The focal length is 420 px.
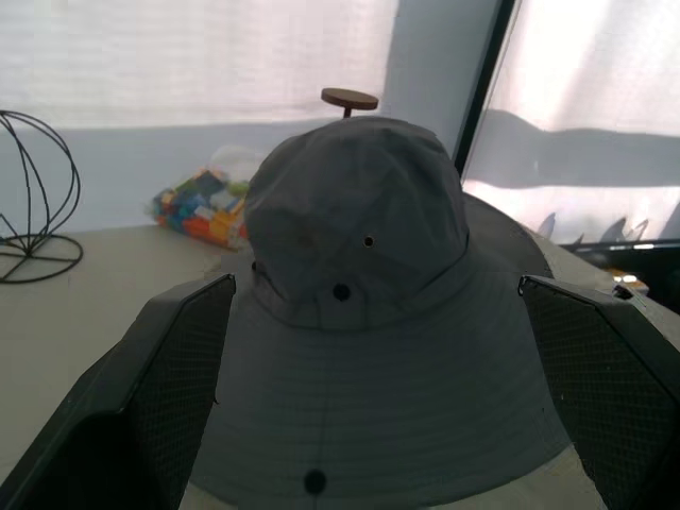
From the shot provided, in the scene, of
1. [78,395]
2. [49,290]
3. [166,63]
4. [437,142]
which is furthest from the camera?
[166,63]

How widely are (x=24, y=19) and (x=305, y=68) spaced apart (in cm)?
45.7

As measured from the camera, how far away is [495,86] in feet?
3.64

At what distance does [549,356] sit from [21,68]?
0.82 meters

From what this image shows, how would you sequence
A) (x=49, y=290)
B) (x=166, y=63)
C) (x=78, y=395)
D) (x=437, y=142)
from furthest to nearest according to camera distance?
(x=166, y=63), (x=49, y=290), (x=437, y=142), (x=78, y=395)

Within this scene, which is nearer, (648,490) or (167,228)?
(648,490)

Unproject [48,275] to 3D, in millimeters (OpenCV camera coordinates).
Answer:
(-376, 24, 537)

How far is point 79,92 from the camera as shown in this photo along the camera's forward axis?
0.68m

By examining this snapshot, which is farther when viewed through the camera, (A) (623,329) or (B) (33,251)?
(B) (33,251)

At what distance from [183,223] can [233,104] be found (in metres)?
0.29

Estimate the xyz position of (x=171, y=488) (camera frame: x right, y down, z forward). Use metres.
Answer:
(-0.028, 0.038, 0.069)

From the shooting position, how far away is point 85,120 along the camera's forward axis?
70.3 cm

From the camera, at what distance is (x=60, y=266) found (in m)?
0.56

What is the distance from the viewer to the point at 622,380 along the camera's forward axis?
0.07m

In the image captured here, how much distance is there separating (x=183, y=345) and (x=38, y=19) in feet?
2.55

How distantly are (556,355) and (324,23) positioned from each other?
872 mm

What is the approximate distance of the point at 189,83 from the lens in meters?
0.75

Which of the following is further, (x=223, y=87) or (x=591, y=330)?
(x=223, y=87)

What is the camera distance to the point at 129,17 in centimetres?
66.3

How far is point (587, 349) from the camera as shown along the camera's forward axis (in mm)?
78

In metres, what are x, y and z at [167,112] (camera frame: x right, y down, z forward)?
(-0.313, -0.265, 0.759)

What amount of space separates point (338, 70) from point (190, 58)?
300 mm

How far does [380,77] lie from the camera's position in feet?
3.06
